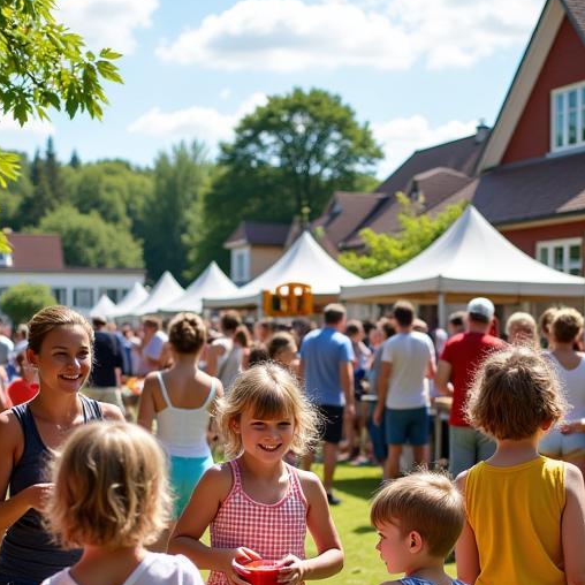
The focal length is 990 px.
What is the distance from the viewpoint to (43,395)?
12.5ft

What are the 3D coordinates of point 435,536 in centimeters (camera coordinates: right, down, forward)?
(46, 78, 312)

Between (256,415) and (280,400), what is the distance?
10 cm

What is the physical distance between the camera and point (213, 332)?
1773 cm

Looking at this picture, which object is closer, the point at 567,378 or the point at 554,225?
the point at 567,378

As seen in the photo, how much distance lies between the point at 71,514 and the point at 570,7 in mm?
25246

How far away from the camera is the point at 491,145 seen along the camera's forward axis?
28480mm

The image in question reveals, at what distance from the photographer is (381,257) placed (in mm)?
30754

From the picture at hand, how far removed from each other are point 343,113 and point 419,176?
83.1 ft

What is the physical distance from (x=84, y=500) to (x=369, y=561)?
24.4ft

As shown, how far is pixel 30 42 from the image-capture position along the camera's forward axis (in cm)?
716

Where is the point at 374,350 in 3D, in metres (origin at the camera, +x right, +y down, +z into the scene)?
(1.26, 0.90, 15.11)

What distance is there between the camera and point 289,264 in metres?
22.4

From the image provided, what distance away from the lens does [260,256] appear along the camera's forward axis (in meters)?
63.9

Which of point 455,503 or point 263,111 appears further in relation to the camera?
point 263,111

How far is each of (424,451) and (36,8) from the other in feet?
25.0

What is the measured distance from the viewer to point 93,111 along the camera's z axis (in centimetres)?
710

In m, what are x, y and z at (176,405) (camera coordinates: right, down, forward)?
(-0.79, 0.77, 6.64)

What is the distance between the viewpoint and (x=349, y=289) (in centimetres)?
1841

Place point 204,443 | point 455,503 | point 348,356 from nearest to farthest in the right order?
point 455,503
point 204,443
point 348,356

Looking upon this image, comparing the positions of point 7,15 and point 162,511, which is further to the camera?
point 7,15

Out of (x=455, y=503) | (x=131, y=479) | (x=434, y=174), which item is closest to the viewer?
(x=131, y=479)

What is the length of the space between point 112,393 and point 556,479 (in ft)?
39.0
